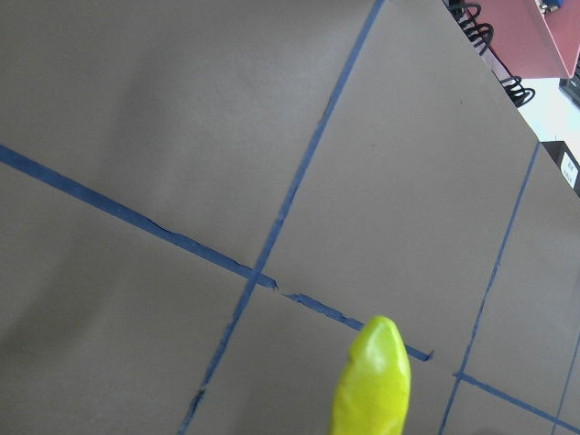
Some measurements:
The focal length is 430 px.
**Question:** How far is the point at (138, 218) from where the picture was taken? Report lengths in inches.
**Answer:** 12.9 in

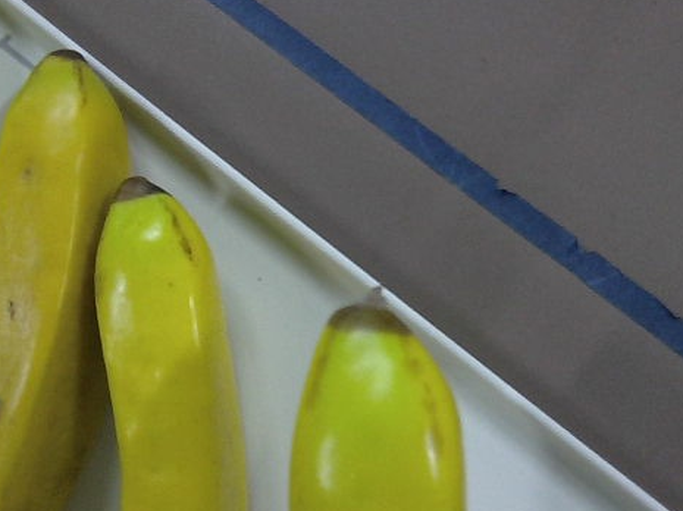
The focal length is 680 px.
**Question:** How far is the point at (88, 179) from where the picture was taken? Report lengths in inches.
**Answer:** 7.7 in

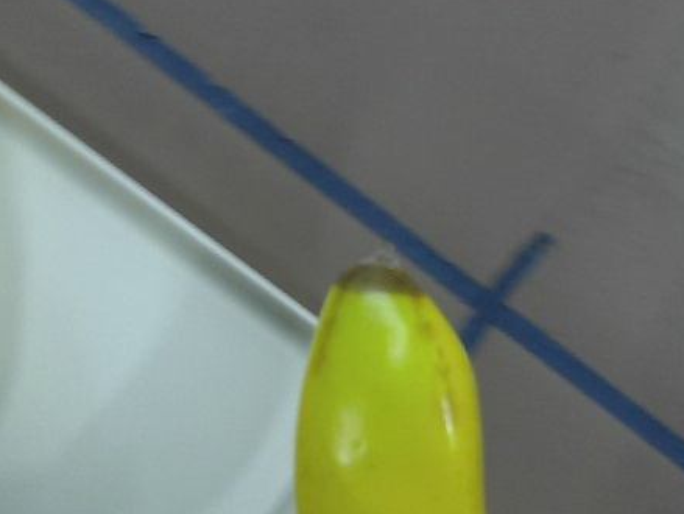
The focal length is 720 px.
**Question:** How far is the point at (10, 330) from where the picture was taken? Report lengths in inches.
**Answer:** 10.0 in

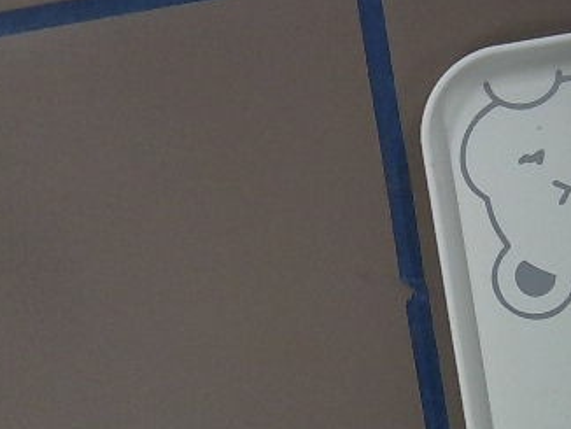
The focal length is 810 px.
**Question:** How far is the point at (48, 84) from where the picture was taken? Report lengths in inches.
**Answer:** 14.1 in

